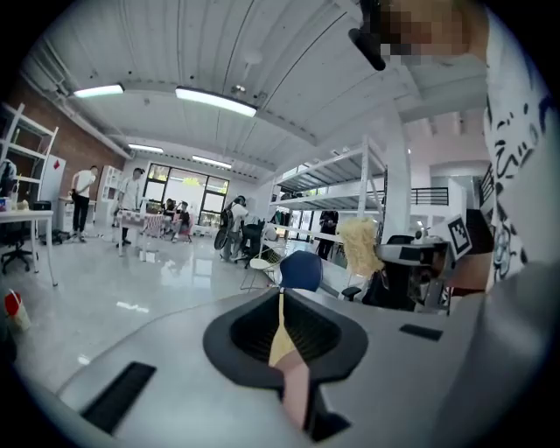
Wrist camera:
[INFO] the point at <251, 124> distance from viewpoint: 2.41 m.
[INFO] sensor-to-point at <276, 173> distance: 4.34 m.
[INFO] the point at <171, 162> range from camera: 4.10 m.
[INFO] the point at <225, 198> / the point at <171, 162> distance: 2.70 m.
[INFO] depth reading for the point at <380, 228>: 1.32 m.
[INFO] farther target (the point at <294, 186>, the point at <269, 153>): The point at <269, 153>.
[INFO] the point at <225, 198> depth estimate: 5.10 m.
